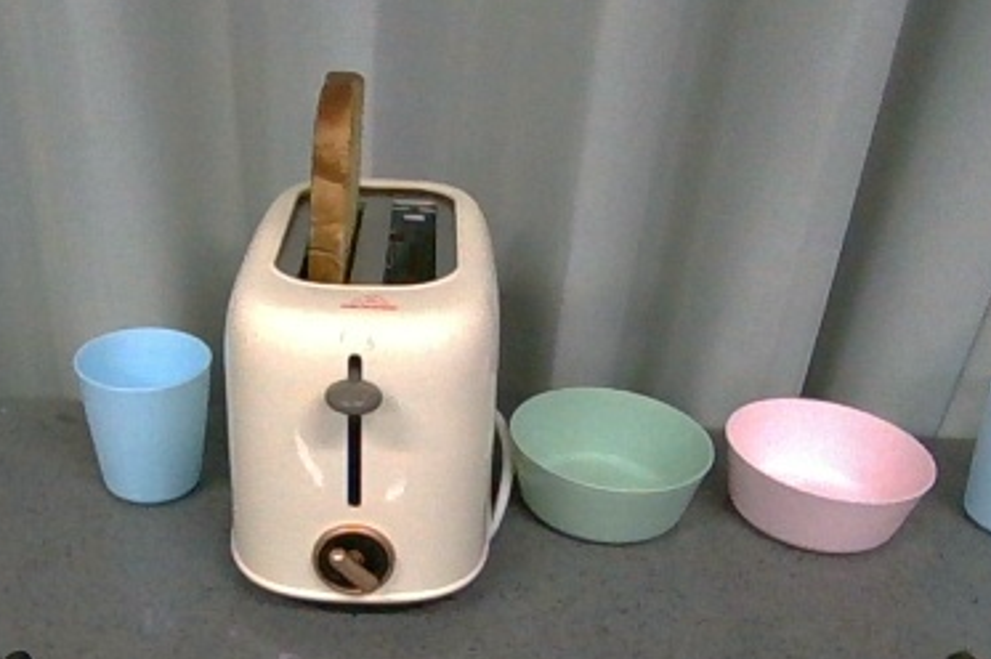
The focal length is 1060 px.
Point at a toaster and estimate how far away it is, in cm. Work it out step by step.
Location: (362, 376)
Edges: (226, 398), (494, 387)
Size in the image = sqrt((494 - 226)**2 + (398 - 387)**2) = 268 px
Real size ~ 12.4 cm
Distance = focal length * real size / size in the image = 1060 * 12.4 / 268 = 49.0 cm
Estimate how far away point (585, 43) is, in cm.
59.8
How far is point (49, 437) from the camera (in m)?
0.70
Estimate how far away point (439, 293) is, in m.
0.48
